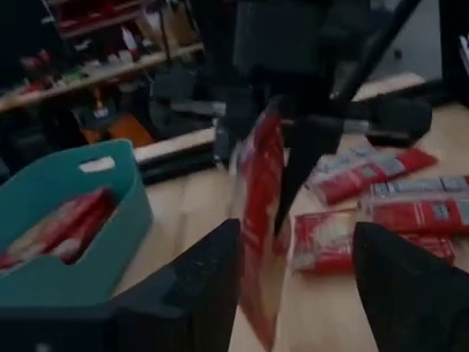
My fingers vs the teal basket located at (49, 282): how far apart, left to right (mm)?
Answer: 222mm to the left
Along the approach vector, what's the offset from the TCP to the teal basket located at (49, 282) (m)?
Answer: 0.203m
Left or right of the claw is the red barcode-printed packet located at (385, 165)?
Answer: right
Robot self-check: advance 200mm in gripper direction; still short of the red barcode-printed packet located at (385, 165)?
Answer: yep
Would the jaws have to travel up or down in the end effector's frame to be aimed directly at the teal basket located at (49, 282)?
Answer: down
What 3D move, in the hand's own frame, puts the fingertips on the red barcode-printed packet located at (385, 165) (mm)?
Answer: 146mm to the right, 106mm down, 382mm forward
